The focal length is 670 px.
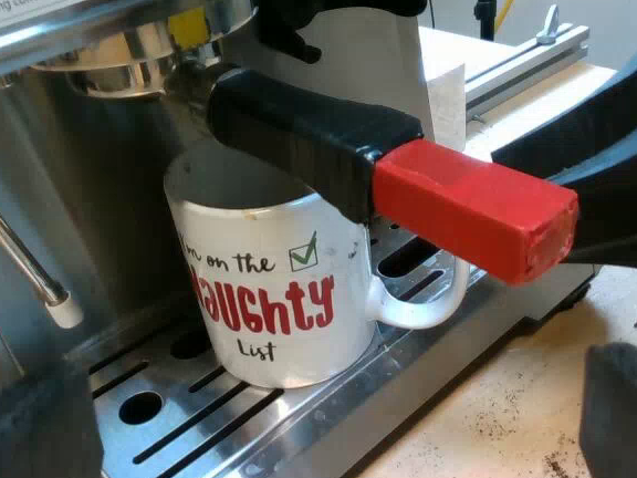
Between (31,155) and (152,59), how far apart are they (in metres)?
0.106

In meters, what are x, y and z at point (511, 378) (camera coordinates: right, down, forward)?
(0.103, 0.074, 0.356)

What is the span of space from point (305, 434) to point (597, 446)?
0.596 feet

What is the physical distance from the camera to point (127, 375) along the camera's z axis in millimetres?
316

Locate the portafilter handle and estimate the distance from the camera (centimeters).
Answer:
[312,139], 18.5 centimeters

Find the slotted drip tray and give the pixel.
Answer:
(179, 415)

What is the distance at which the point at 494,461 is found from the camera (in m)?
0.315

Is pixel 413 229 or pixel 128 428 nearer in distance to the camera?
pixel 413 229

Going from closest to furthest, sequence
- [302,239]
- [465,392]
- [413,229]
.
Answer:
[413,229] → [302,239] → [465,392]

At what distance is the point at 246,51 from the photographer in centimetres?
32.9

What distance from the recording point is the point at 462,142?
0.560 metres

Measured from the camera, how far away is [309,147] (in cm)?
18.6

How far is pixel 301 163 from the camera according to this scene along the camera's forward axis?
0.192 m

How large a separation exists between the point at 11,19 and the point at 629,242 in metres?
0.192

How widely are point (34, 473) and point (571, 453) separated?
0.277 m

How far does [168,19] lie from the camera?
198mm

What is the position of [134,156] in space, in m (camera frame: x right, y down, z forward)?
(-0.086, -0.038, 0.315)

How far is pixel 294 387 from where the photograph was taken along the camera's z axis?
0.293 metres
